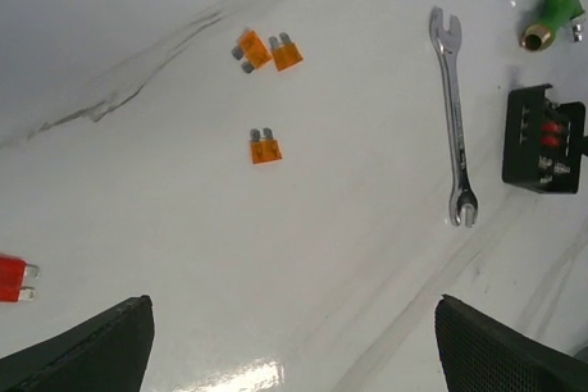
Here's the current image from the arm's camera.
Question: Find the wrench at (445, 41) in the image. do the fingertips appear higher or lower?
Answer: Lower

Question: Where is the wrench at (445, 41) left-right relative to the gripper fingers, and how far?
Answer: Right: 126 millimeters

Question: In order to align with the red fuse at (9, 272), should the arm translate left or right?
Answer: Left

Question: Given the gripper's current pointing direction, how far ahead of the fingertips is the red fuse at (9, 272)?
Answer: Approximately 45 millimeters

